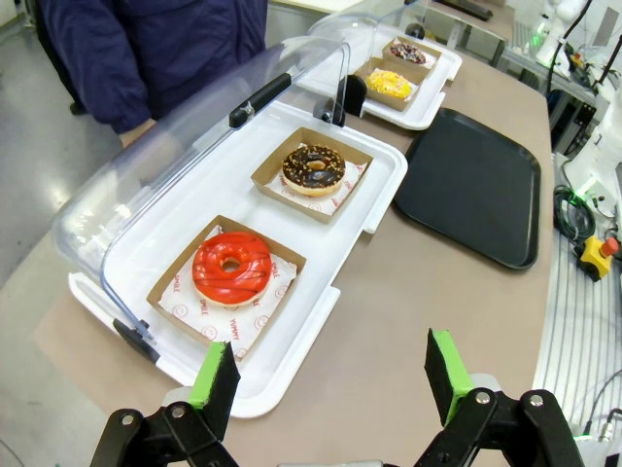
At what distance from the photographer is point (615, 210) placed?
0.72m

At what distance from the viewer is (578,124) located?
1703 mm

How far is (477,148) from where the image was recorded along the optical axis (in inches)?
24.76

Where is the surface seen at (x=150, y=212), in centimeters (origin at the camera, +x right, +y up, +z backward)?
(-22.4, 3.7, -45.7)

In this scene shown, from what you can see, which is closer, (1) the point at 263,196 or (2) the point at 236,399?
(2) the point at 236,399

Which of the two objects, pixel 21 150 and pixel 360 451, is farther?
pixel 21 150

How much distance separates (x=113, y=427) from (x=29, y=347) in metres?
1.60

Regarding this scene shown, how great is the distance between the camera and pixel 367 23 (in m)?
0.50

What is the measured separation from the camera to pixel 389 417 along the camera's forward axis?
34.6 centimetres

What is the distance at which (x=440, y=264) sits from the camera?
46.5cm

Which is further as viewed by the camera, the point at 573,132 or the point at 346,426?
the point at 573,132

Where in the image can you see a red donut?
[232,269]

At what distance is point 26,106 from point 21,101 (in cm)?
15.3

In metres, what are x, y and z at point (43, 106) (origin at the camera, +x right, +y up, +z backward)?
(-2.045, 1.010, -2.001)

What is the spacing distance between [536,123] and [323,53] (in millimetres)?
667

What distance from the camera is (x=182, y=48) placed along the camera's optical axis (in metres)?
0.52

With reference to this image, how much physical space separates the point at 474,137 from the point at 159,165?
0.61m

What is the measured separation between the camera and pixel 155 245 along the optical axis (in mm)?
431
